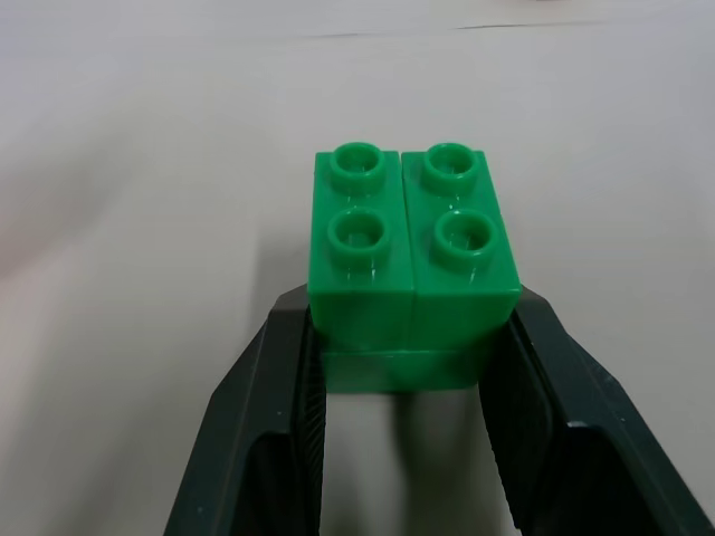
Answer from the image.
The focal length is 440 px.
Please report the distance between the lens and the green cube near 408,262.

7.0 cm

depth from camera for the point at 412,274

6.9 cm

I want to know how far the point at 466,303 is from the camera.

6.8 cm

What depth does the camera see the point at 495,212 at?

7.7 cm

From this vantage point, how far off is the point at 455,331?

7.4 cm

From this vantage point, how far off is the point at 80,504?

8.2 cm

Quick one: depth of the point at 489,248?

6.8 cm

